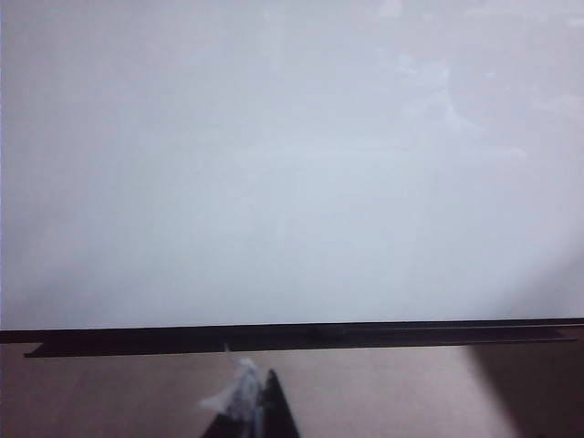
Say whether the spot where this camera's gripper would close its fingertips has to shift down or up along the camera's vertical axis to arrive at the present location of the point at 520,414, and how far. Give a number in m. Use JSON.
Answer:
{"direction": "down", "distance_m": 0.146}

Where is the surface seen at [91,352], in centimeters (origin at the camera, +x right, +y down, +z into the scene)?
(-23.0, 14.6, 46.0)

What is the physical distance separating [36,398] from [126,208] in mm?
202

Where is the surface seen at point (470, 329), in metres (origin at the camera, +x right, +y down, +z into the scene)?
(0.203, 0.131, 0.495)

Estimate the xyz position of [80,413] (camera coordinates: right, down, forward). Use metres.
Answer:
(-0.204, 0.181, 0.387)

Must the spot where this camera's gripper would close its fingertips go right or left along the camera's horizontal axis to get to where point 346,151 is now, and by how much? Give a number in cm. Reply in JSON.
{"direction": "right", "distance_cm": 5.5}

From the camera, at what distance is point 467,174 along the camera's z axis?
1.379 ft

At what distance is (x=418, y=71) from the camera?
377 mm

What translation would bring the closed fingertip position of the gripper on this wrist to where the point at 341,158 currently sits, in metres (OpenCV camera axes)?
(0.051, -0.099, 0.313)

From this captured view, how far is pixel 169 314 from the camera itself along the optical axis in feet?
1.554

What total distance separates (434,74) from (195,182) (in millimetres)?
247

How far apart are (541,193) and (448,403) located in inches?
9.20

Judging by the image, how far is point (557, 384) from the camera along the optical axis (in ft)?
1.404

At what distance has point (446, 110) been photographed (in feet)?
1.288

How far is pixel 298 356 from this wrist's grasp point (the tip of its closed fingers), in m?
0.376

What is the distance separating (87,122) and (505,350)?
0.499 meters

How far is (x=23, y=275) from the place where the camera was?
0.444 m

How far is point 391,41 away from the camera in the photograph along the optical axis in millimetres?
365

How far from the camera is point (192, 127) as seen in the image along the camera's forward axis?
389 mm

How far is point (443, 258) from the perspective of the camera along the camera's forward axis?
460 mm

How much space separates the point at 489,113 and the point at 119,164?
35.7cm

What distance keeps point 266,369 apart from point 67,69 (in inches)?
13.43
